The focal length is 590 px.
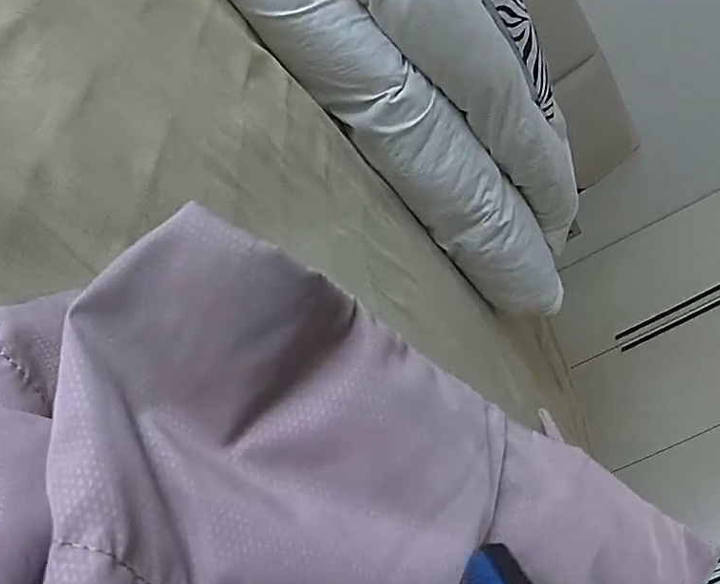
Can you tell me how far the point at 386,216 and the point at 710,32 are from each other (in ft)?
5.89

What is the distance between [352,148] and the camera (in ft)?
2.34

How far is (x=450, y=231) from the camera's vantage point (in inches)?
33.62

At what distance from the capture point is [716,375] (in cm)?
187.4

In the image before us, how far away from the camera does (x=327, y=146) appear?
2.048 feet

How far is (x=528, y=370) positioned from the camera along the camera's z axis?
102.9cm

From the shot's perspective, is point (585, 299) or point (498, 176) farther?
point (585, 299)

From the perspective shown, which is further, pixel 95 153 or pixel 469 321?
pixel 469 321

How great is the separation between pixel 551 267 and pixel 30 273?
873 millimetres

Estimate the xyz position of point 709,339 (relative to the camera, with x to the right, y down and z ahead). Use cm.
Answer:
(134.1, 12.3, 196.0)

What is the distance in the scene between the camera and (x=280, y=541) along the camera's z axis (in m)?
0.10

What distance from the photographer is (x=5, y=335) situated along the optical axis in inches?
5.37

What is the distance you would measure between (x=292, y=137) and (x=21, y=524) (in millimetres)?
488

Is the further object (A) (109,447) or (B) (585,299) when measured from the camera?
(B) (585,299)

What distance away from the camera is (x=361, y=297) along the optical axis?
1.648 feet

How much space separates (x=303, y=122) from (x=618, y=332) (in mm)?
1996

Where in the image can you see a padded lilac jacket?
[241,495]

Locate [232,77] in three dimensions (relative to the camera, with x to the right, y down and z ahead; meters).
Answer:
(-0.106, -0.193, 0.490)
